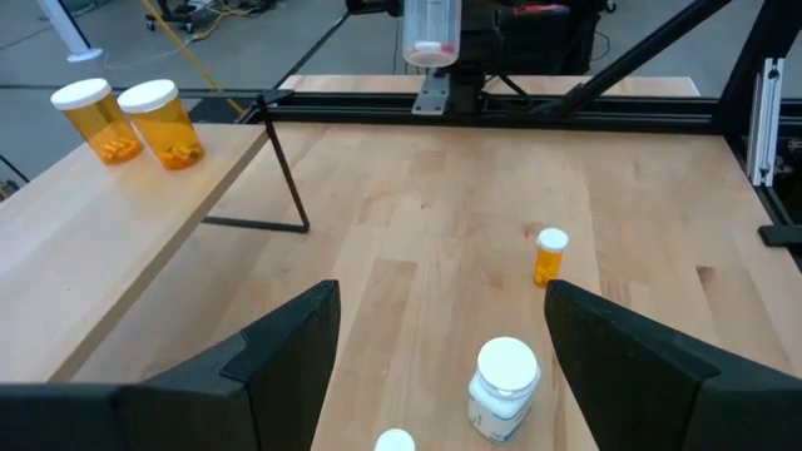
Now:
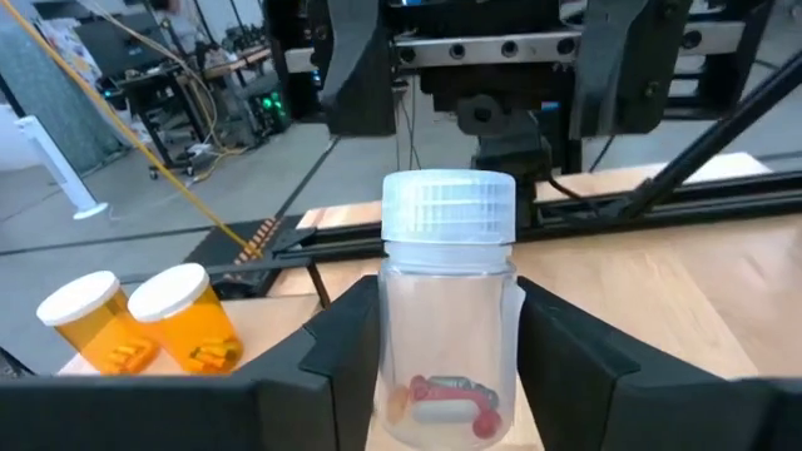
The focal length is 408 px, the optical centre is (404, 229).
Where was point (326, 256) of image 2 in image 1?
[295, 115]
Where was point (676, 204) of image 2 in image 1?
[597, 112]
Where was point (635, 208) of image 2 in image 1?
[563, 109]
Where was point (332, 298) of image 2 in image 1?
[296, 150]
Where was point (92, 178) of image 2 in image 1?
[84, 19]
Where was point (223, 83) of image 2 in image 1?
out of view
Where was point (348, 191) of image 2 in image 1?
[350, 72]
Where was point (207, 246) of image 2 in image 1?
[203, 107]
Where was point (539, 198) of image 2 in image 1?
[491, 90]
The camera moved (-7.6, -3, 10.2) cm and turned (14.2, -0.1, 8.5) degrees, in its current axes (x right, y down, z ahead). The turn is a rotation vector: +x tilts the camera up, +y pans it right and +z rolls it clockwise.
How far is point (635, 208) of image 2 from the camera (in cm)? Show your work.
Match in image 1: (563, 109)
Lens distortion: small
Corrected for the turn = (563, 109) rotated by (-14.2, 0.1, -8.5) degrees = (545, 192)
Disparity in x = 545 - 635 = -90 px
Pixels from centre = 545 - 404 = 141 px
Depth = (focal length × move right - pixels from centre × move ahead) / disparity = (408 × (-7.6) - 141 × 10.2) / (-90) = (-3100.8 - 1438.2) / (-90) = -4539 / (-90) = 50.4 cm
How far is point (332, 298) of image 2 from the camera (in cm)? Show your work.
Match in image 1: (296, 150)
Lens distortion: small
Corrected for the turn = (296, 150) rotated by (-14.2, 0.1, -8.5) degrees = (295, 268)
Disparity in x = 295 - 332 = -37 px
Pixels from centre = 295 - 404 = -109 px
Depth = (focal length × move right - pixels from centre × move ahead) / disparity = (408 × (-7.6) - (-109) × 10.2) / (-37) = (-3100.8 - (-1111.8)) / (-37) = -1989 / (-37) = 53.8 cm
